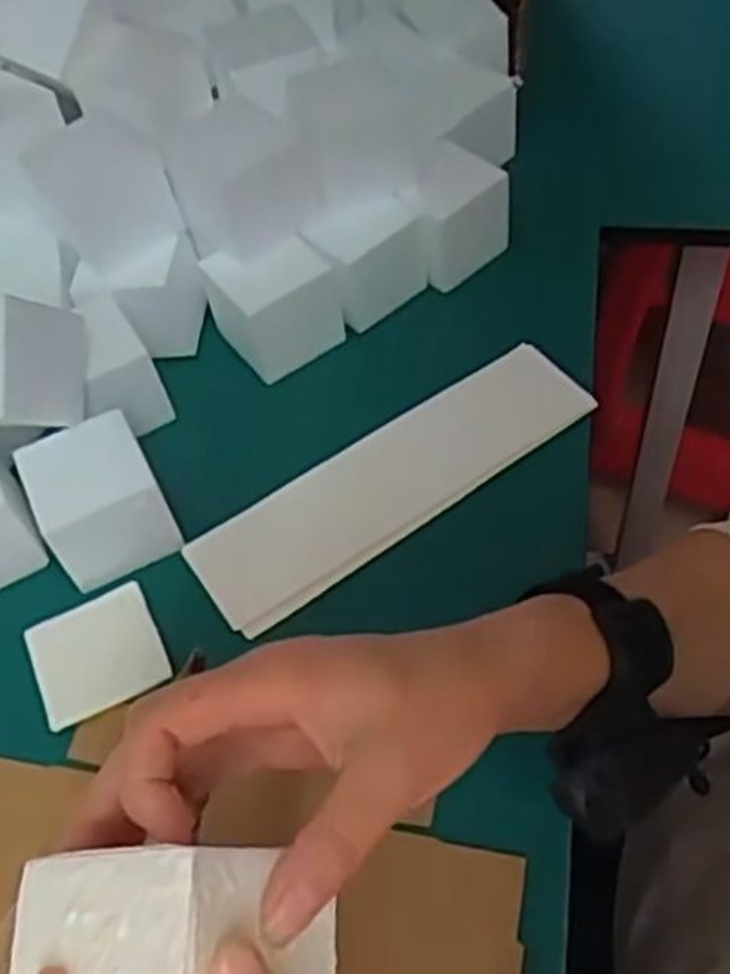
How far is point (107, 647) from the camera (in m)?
0.519
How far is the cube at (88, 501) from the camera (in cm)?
54.7
